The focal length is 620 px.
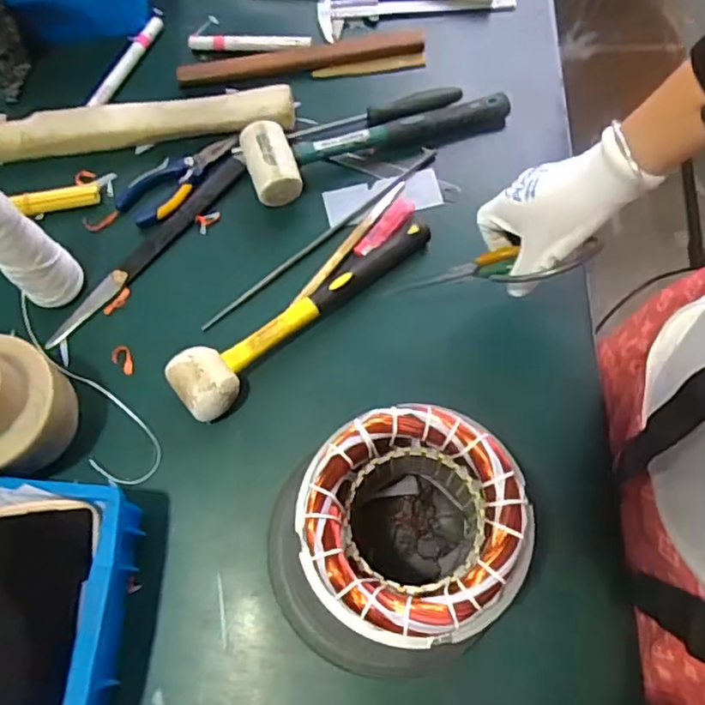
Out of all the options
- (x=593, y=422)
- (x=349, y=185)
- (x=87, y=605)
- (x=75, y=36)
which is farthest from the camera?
(x=75, y=36)

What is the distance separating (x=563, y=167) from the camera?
46.9 centimetres

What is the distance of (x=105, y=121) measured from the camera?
2.145ft

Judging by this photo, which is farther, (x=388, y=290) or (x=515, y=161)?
(x=515, y=161)

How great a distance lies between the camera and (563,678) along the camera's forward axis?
499 mm

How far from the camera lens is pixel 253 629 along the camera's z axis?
51.9cm

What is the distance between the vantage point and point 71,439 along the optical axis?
0.57 m

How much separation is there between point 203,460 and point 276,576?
12.1 centimetres

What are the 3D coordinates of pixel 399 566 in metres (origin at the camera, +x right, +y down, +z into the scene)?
(0.038, 0.176, 0.511)

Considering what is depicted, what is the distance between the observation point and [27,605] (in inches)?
18.26

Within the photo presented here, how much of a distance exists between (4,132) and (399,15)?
1.515 ft

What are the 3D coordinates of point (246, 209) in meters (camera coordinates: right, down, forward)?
(-0.111, -0.150, 0.655)

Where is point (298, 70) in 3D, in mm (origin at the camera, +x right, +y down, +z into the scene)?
(-61, -322, 710)

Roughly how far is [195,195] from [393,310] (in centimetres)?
24.3

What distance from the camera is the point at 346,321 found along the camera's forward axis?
59.3 cm

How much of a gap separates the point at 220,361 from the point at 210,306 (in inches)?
3.76

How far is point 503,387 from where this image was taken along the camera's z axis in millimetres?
599

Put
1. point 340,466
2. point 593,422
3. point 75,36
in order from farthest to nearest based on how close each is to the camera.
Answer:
1. point 75,36
2. point 593,422
3. point 340,466

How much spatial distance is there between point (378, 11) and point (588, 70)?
0.57 meters

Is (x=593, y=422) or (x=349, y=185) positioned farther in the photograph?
(x=349, y=185)

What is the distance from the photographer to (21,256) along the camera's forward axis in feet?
1.75

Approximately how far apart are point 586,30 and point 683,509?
147.4 cm

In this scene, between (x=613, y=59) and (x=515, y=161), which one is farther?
(x=613, y=59)
